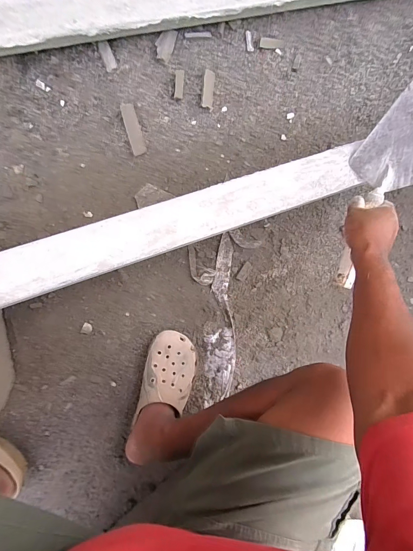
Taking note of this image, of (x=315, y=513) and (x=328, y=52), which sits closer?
(x=315, y=513)

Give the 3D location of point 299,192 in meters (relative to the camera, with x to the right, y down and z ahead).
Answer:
(0.166, -0.148, 0.553)

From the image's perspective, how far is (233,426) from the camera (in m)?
0.464

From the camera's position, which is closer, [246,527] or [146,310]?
[246,527]

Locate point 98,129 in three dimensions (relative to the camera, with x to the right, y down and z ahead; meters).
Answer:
(-0.239, -0.322, 0.682)

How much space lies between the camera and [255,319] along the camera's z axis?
74.4 cm

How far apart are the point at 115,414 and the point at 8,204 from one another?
511 millimetres

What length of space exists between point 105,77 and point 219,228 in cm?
46.3

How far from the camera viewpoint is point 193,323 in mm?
726

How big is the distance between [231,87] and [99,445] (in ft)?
2.882

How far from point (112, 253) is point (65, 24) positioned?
477 mm

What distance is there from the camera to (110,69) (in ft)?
2.210

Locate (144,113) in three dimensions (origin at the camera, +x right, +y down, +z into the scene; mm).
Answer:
(-138, -361, 691)

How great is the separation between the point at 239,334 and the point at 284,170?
1.252 ft

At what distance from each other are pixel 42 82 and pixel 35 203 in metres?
0.263

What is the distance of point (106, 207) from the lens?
2.262 ft

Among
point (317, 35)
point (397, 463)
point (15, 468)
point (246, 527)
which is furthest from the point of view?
point (317, 35)

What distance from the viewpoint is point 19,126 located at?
666 mm

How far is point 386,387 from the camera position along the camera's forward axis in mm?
312

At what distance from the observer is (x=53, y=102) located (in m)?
0.676

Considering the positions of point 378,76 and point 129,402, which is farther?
point 378,76

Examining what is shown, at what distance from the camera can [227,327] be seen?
73.2cm

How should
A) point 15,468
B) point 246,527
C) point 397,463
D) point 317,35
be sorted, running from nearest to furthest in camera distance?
point 397,463 < point 246,527 < point 15,468 < point 317,35
